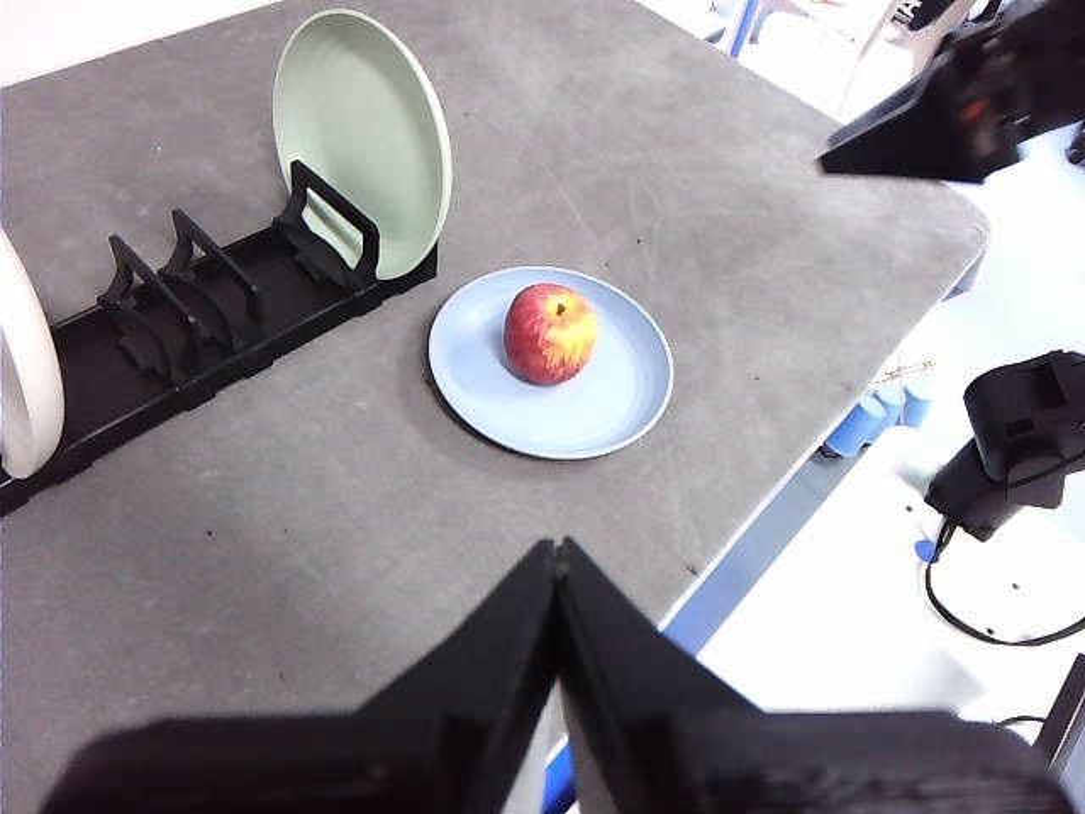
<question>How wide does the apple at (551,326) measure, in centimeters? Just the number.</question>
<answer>7.2</answer>
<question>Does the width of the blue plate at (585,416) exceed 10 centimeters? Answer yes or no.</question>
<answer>Yes</answer>
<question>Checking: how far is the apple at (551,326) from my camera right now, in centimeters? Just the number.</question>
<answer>58.3</answer>
